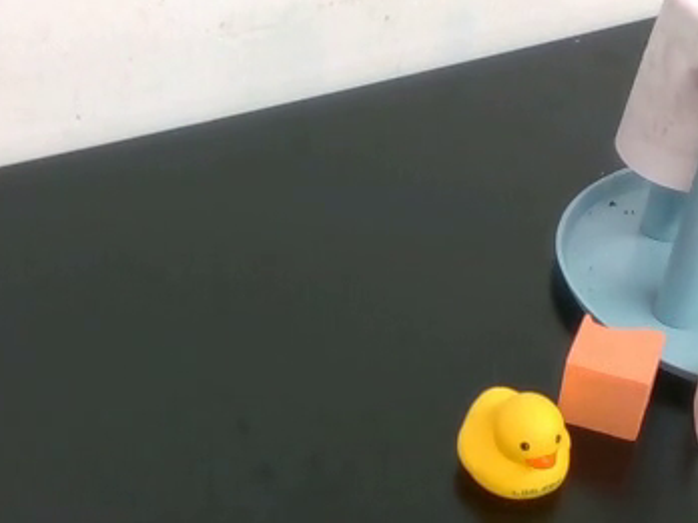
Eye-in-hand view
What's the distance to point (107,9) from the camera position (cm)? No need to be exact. approximately 67 cm
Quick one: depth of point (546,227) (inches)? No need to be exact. approximately 26 in
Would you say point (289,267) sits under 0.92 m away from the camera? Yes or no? yes
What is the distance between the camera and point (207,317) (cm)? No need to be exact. approximately 58 cm
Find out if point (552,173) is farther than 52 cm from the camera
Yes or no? yes
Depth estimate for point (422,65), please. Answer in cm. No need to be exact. approximately 81 cm
